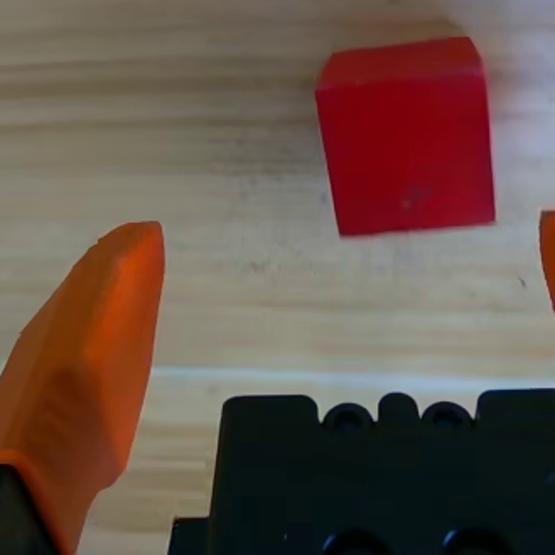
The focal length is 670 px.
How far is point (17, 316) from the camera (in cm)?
24.7
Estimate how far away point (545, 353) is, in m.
0.23
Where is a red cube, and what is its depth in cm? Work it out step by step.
Pixel: (402, 107)
Edge pixels: (324, 144), (489, 128)
Span in pixels = √((489 - 324)² + (144 - 128)²) = 166 px
Physical span ≈ 3.9 cm
Depth = focal length × physical span / span in pixels = 670 × 3.9 / 166 = 15.7 cm
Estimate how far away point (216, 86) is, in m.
0.20
